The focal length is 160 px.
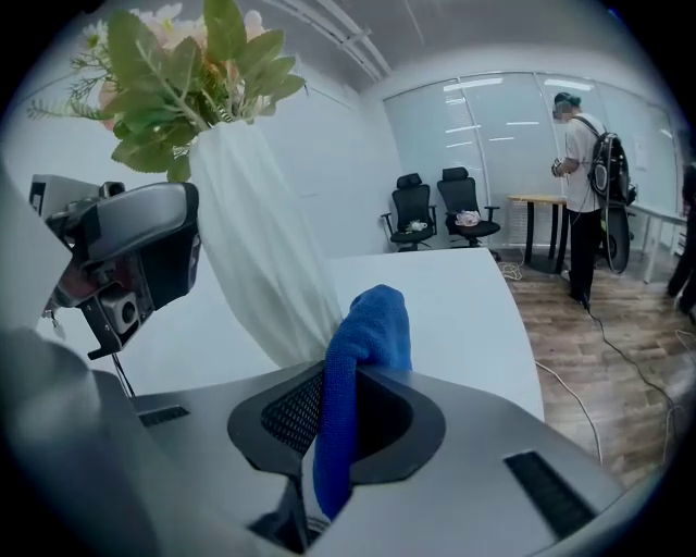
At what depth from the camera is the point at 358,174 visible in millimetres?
1544

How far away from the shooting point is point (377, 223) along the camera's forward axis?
1879mm

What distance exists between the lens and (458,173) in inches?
63.54

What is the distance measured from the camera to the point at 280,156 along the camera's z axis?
842 millimetres

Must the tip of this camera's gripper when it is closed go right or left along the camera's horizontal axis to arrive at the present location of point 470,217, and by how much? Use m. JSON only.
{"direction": "right", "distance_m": 1.475}

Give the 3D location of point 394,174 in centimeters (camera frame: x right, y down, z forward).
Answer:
(68.0, -147.5, 205.9)

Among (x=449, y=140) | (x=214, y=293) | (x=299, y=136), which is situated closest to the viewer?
(x=214, y=293)

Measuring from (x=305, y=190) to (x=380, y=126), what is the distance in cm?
187.1

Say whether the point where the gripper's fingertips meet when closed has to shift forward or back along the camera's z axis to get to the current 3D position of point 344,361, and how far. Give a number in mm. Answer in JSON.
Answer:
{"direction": "back", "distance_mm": 25}

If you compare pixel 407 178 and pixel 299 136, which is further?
pixel 407 178

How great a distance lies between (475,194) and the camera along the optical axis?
5.352ft

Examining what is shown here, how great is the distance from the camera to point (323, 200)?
1.161 m

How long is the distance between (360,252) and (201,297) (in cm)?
131.3

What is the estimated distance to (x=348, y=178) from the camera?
1407 mm

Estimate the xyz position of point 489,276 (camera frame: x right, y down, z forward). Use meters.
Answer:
(0.237, -0.003, 0.221)

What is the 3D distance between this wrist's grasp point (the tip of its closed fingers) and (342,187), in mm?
1495

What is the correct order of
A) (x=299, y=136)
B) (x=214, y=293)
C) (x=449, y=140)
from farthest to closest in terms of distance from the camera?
1. (x=449, y=140)
2. (x=299, y=136)
3. (x=214, y=293)

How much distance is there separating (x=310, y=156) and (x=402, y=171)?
60.81 inches

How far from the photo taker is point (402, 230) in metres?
2.082

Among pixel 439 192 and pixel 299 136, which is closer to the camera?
pixel 299 136

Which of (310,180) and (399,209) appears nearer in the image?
(310,180)

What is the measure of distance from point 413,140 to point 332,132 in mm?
1266

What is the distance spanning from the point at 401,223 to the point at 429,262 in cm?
203.0

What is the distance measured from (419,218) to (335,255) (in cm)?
141.5

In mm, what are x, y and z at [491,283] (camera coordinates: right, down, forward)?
(227, 8, 209)

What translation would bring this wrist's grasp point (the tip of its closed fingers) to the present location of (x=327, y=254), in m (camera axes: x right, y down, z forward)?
(-0.132, -0.237, 1.112)

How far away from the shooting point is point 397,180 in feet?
6.689
